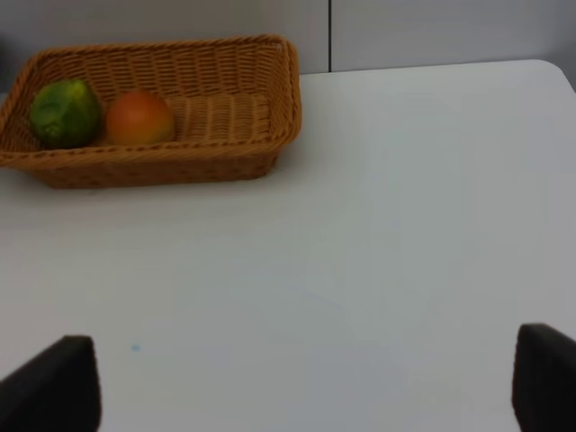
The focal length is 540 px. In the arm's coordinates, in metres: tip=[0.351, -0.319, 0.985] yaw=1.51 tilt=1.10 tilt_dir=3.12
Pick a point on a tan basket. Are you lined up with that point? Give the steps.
Tan basket: at (162, 167)
Where the gripper would land if it went straight down: below the image
Offset right in the image ≈ -0.139 m
Offset up in the image ≈ 0.316 m
Image right, in the arm's axes = (cos(yaw), sin(yaw)) = (cos(1.51), sin(1.51)) = (0.061, 0.998)
Image up, in the arm's axes = (-sin(yaw), cos(yaw)) = (-0.998, 0.061)
Move = offset right × image right + offset up × image up = -0.139 × (0.061, 0.998) + 0.316 × (-0.998, 0.061) = (-0.324, -0.119) m
New position = tip + move = (0.351, -0.319) + (-0.324, -0.119) = (0.027, -0.438) m
Length of the move = √((-0.324)² + (-0.119)²) = 0.345 m
Lined up (within 0.02 m)? 0.345 ≥ 0.02, so no
